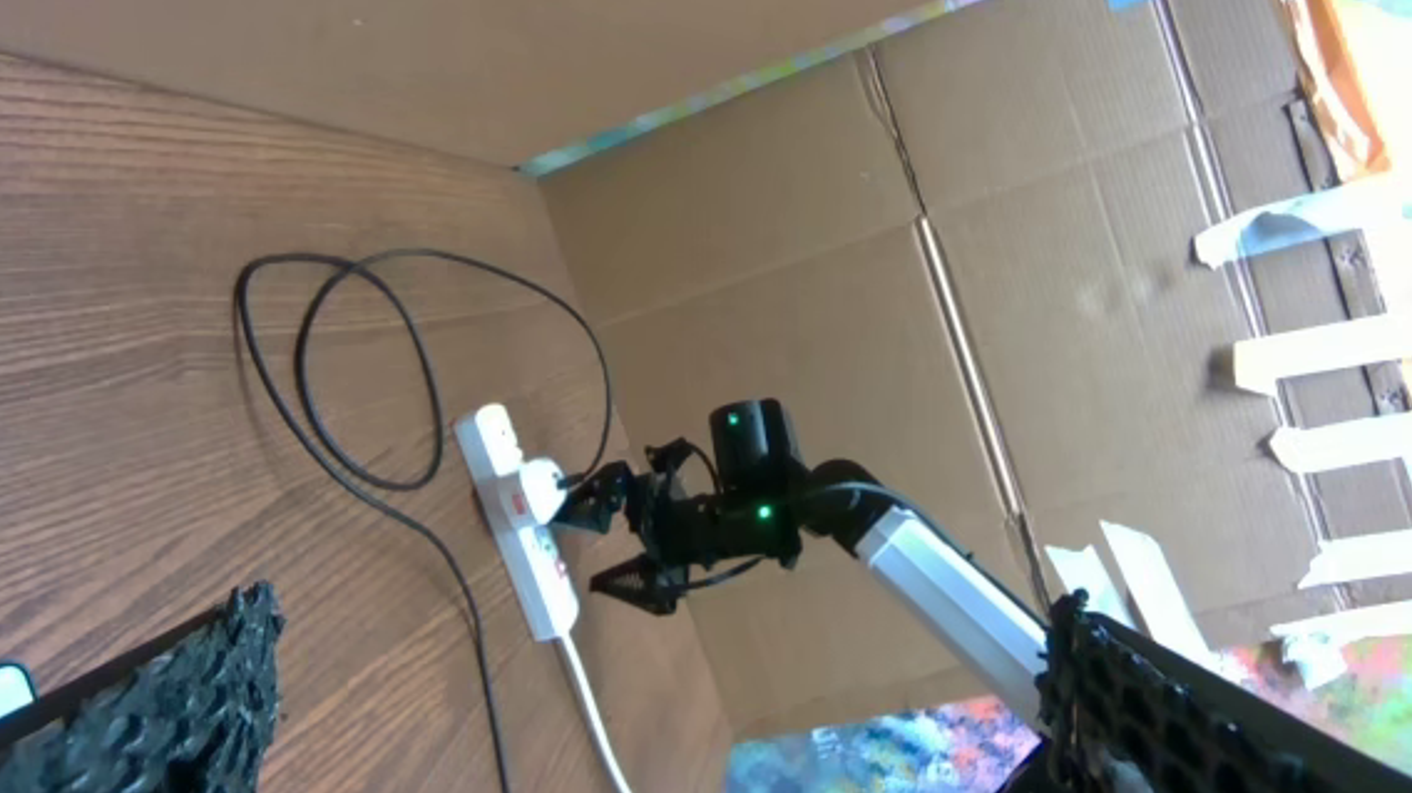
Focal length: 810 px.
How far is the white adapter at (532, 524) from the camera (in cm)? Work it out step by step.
Actual size ≈ 20.6 cm
Edge pixels: (492, 406), (569, 630)
Apparent size = √((569 − 492)² + (630 − 406)²) = 237 px
Distance from the camera = focal length × actual size ÷ apparent size = 810 × 20.6 ÷ 237 = 70.4 cm
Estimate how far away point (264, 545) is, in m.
0.453
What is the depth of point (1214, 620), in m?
0.956
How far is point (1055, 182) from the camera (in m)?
0.929
